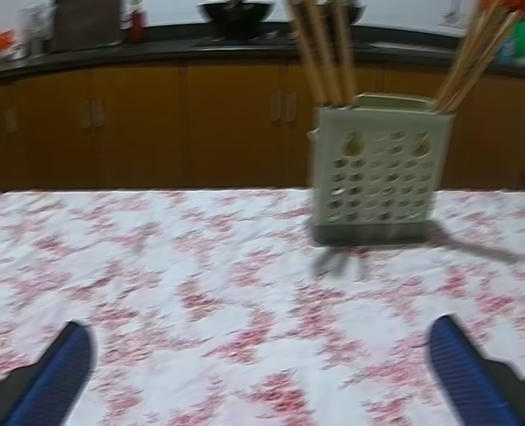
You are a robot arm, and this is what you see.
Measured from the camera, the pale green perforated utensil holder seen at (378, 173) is 0.376 m away.
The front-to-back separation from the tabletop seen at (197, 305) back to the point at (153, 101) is 1.151 m.
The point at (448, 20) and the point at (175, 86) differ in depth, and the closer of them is the point at (175, 86).
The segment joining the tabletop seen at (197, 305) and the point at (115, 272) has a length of 0.092 m.
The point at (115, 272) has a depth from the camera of 0.353 m.
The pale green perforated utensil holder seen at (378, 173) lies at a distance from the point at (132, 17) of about 1.839 m.
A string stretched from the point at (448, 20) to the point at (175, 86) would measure 1.527 m.
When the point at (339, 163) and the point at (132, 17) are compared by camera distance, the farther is the point at (132, 17).
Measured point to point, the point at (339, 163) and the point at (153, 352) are 0.233 m apart.
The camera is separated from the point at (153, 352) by 0.269 m.
